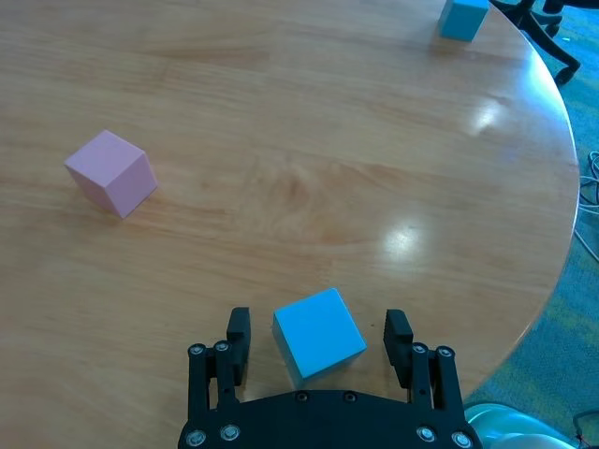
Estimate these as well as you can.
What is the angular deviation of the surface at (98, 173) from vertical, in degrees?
89
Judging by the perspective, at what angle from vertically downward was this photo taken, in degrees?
32
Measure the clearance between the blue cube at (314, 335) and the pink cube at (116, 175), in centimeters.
10.7
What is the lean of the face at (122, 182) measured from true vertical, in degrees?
1
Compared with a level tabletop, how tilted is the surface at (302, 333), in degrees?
1
